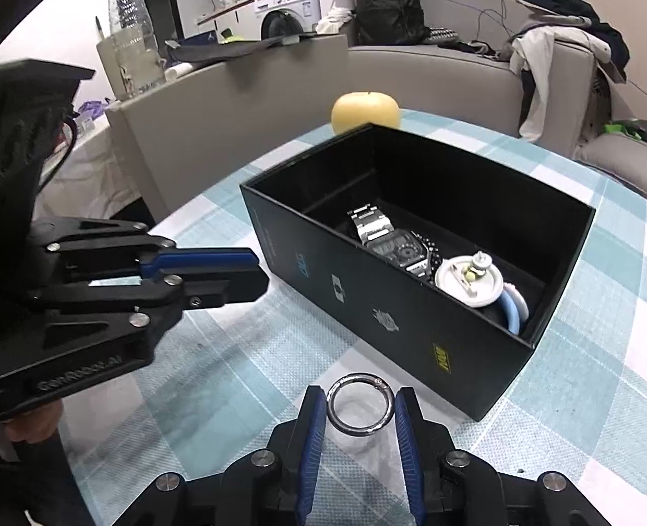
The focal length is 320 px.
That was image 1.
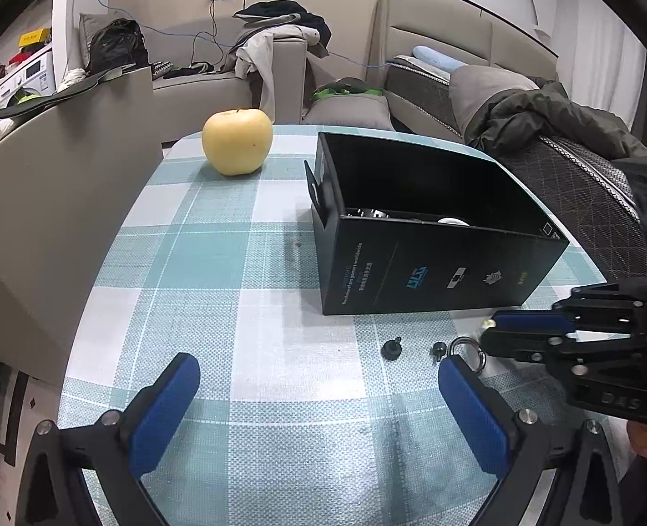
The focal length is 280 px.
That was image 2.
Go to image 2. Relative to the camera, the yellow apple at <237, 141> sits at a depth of 0.241 metres.
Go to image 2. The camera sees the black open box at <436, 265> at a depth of 0.145 metres.
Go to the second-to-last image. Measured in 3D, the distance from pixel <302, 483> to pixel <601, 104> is 1.916 metres.
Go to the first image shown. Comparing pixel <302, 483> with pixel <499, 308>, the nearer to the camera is pixel <302, 483>.
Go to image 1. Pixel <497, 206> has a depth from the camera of 0.186 metres.
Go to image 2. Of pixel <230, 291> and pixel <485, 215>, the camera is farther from pixel <485, 215>.
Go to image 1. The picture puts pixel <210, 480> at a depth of 0.067 metres.
